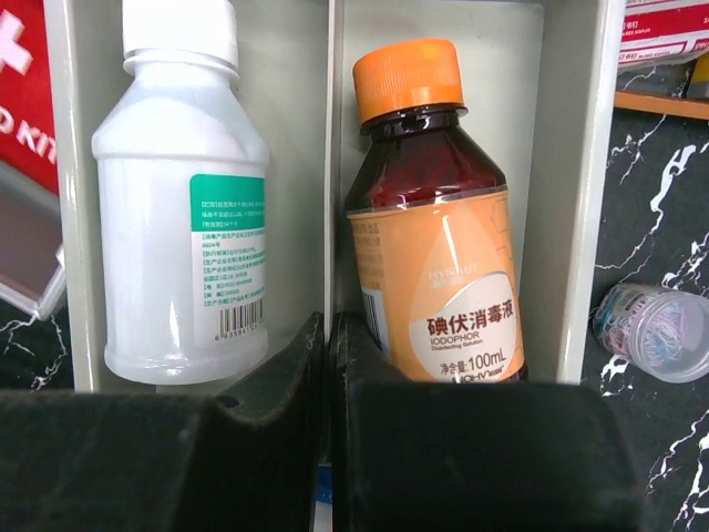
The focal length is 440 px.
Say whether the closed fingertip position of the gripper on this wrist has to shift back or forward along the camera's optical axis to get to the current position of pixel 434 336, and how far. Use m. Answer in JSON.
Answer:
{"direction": "back", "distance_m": 0.039}

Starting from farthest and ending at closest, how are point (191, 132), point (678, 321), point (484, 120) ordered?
point (678, 321) → point (484, 120) → point (191, 132)

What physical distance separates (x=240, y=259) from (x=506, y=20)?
0.341ft

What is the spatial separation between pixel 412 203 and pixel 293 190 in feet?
0.161

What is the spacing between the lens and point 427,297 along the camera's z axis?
0.110 m

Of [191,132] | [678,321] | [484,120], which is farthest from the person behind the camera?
[678,321]

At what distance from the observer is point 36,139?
256 mm

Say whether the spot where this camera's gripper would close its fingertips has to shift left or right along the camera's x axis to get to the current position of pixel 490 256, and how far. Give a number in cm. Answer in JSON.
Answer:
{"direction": "right", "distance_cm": 4.2}

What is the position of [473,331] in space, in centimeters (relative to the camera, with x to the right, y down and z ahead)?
(3.0, 1.5, 10.9)

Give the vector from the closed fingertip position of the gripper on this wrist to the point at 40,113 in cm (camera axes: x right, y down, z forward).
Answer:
(-17.6, -10.8, 10.2)

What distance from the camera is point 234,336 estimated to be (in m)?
0.115

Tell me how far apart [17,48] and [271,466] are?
11.81 inches

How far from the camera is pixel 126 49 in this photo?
10.5cm

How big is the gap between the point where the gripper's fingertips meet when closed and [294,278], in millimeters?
19

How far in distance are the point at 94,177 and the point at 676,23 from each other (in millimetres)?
322

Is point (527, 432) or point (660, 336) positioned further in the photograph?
point (660, 336)

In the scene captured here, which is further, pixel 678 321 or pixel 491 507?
pixel 678 321

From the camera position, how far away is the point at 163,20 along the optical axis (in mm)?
103

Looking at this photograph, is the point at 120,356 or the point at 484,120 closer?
the point at 120,356

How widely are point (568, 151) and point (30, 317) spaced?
360mm

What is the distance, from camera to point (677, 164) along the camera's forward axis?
1.019 feet

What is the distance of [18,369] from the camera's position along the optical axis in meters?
0.319

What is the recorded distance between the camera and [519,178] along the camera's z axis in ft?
0.451

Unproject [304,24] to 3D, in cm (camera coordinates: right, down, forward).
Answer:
(-1.5, -7.3, 12.9)

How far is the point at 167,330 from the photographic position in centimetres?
10.7

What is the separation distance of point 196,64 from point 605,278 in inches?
12.53

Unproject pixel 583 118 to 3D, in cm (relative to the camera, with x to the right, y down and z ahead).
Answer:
(5.8, -3.8, 10.9)
